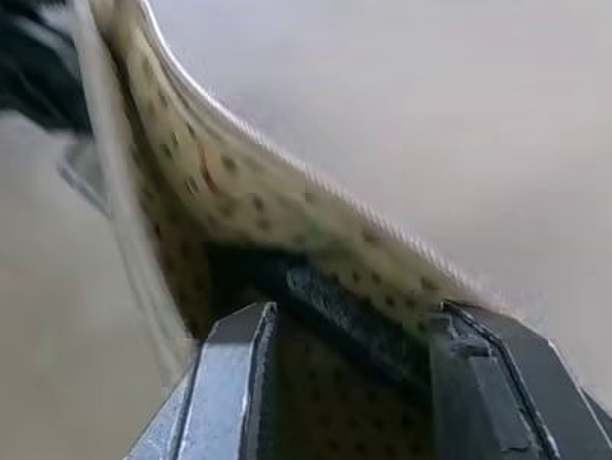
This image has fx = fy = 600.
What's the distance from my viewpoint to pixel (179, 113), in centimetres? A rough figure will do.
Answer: 13
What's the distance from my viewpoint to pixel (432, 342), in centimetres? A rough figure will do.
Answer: 9
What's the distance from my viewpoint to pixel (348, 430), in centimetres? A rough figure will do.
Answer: 11
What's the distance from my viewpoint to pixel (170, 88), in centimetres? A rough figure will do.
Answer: 13
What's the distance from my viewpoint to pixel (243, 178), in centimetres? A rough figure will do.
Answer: 13
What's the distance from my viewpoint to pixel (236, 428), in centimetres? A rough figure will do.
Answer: 6
